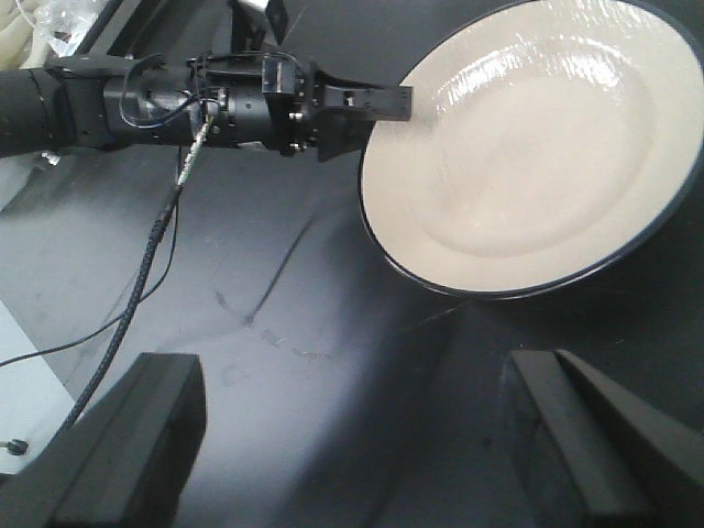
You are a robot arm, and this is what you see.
the surface at (584,283) vs the surface at (416,36) farther: The surface at (416,36).
the surface at (189,314) vs the surface at (495,101) farther: The surface at (189,314).
the surface at (39,174) vs the surface at (695,422) farther: The surface at (39,174).
straight-line distance the surface at (416,36) to the surface at (495,101): 199mm.
range to the surface at (360,241): 453mm.
3D distance between the surface at (39,174) and the surface at (584,283): 841mm.
